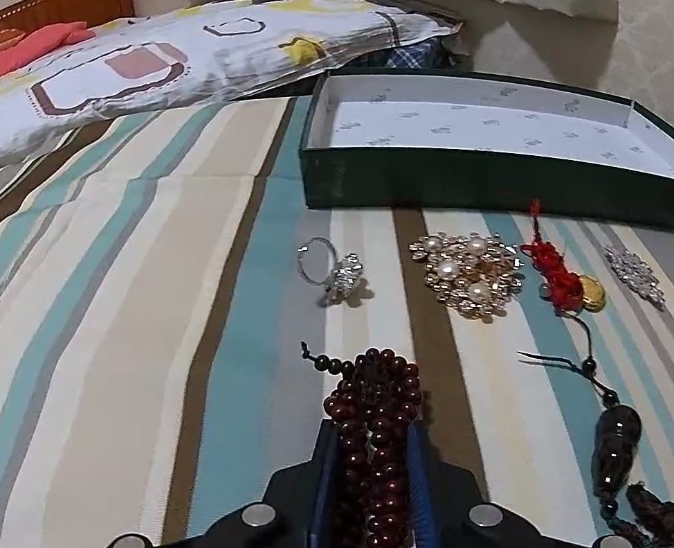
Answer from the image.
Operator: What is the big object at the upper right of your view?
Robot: An open, dark green box
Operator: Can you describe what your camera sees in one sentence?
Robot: A gripper is at a string of dark red beads on a striped cloth, with several pieces of jewelry and an open box laid out nearby.
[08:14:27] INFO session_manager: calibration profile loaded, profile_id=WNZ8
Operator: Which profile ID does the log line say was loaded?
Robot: WNZ8
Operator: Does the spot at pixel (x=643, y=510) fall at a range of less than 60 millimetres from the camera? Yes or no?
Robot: no
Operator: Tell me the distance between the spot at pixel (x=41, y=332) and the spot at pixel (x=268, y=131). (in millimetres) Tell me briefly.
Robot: That's roughly 234 millimetres.
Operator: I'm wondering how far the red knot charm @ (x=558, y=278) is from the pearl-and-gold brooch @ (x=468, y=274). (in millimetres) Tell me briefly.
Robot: Just about 43 millimetres.
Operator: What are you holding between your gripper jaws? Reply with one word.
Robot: Beads
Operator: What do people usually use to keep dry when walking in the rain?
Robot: An umbrella or raincoat
